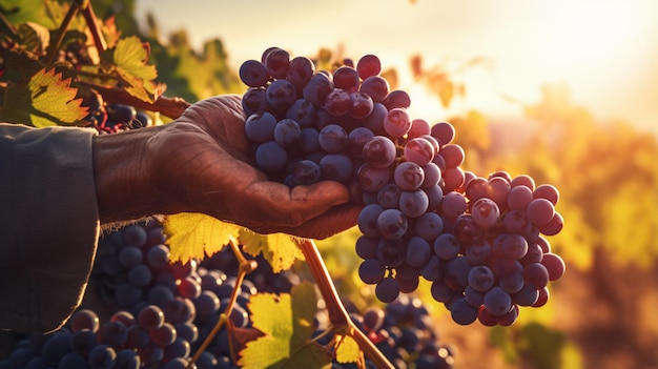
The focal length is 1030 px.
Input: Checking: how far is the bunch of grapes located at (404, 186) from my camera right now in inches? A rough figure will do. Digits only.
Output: 26
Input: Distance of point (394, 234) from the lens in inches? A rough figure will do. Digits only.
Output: 26
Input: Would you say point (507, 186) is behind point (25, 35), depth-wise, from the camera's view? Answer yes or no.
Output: no
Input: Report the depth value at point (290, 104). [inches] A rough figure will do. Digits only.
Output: 27
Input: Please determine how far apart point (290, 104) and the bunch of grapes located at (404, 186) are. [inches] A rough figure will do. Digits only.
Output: 4
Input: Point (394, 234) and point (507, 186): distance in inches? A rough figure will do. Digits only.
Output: 3
